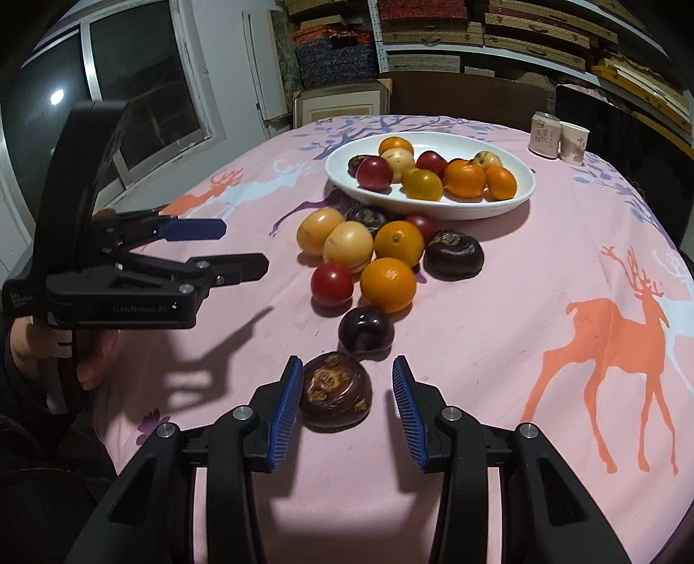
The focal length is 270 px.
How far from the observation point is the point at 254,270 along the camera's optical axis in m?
0.159

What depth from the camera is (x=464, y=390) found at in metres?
0.130

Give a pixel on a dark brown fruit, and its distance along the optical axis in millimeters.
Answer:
[335,393], 126 millimeters

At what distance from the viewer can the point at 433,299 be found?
0.592 ft

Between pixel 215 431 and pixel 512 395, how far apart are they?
0.466 feet

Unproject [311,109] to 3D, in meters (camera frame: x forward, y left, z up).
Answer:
(1.341, 0.228, 1.148)

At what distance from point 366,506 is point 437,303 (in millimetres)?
134

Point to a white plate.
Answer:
(525, 184)

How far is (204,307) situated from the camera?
206 millimetres

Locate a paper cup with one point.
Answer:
[573,142]

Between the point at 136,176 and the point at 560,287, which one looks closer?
the point at 560,287

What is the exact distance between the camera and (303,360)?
16.1 centimetres

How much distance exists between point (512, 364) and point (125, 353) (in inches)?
11.73

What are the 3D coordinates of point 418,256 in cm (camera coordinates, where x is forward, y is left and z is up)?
(18.6, -5.0, 2.9)

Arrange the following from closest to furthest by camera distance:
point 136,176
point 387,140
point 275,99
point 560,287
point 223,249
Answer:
point 560,287, point 223,249, point 387,140, point 136,176, point 275,99

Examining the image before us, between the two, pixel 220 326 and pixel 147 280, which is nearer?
pixel 147 280

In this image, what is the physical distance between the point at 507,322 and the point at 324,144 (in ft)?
1.588

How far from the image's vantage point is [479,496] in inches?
1.71

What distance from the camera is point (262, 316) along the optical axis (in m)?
0.191

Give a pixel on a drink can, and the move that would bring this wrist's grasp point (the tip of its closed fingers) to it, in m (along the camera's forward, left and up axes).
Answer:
(545, 133), offset (0.205, -0.375, 0.347)

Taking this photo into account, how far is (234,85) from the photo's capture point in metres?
1.051
